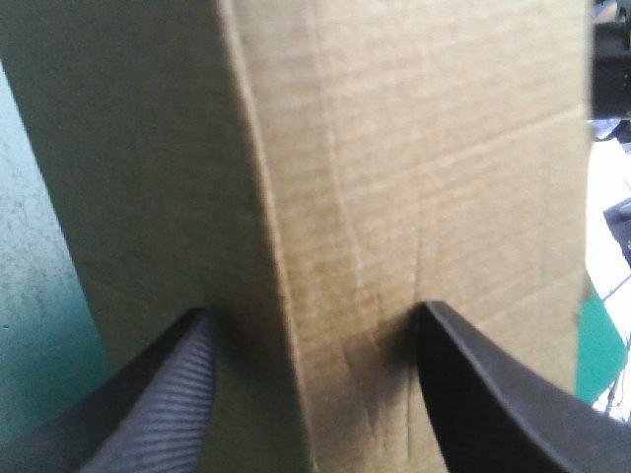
Pixel (x=62, y=354) appears at a camera distance of 35.0 cm.
Pixel (x=525, y=141) has a depth from the camera of 13.0 cm.
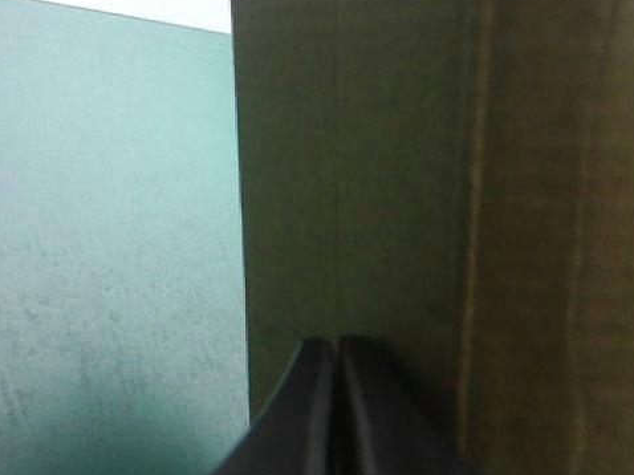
Pixel (x=159, y=474) appears at a camera distance of 44.8 cm.
Pixel (x=82, y=305) has a depth from the camera of 48.9 cm.
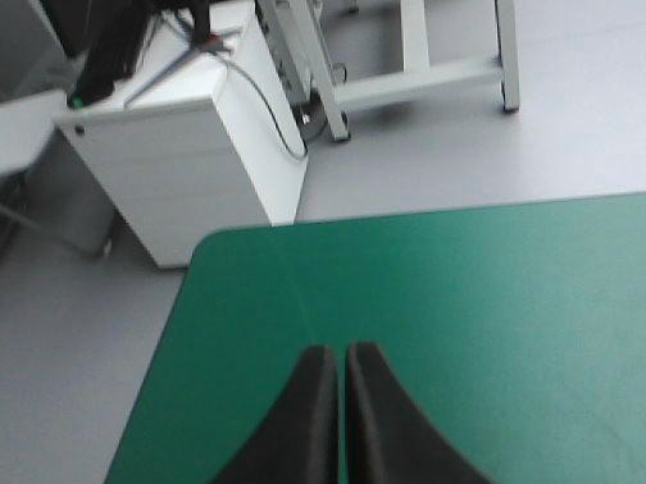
Pixel (x=298, y=447) appears at a camera distance of 8.2 cm.
Pixel (x=101, y=78) has a depth from the camera of 111.2 cm.
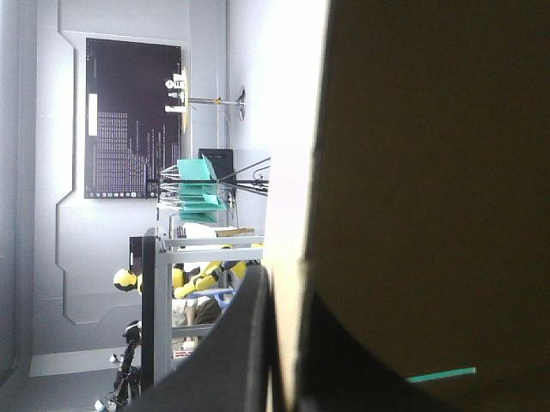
Pixel (x=107, y=78) appears at a camera distance of 570.3 cm.
Pixel (x=35, y=39) has a depth from the camera of 551.1 cm.
